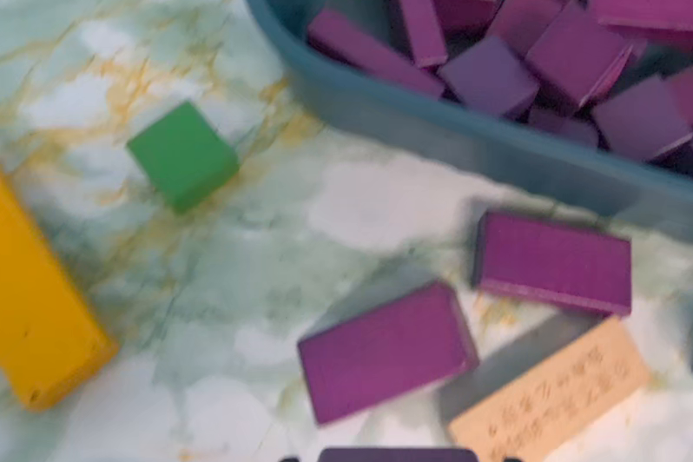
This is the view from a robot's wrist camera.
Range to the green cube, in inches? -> 8.8
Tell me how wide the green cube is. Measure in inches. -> 1.2
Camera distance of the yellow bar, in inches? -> 7.9
